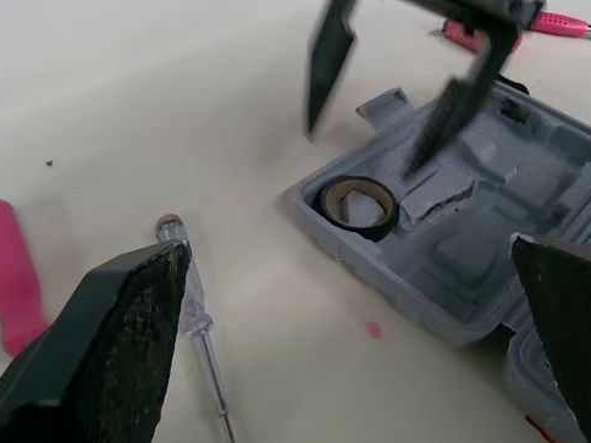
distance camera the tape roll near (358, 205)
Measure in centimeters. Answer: about 25 centimeters
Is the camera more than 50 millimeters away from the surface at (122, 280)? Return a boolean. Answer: true
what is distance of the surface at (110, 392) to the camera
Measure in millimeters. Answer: about 65 millimeters
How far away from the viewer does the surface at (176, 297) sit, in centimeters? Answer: about 10 centimeters
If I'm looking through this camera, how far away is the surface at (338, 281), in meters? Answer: about 0.23 meters
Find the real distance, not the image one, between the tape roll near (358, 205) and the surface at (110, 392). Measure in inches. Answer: about 8 inches
